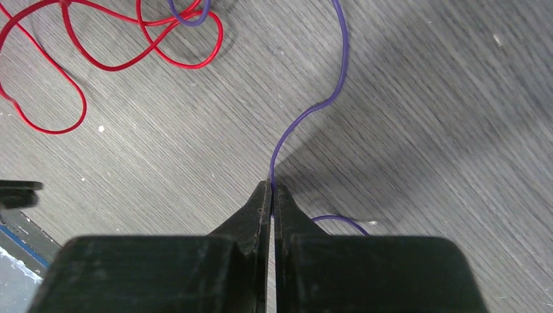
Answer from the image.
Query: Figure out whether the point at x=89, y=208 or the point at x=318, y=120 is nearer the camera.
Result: the point at x=318, y=120
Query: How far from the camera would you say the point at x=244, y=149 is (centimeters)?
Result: 14.9 cm
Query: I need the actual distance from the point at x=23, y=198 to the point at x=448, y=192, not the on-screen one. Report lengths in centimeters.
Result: 15.7 cm
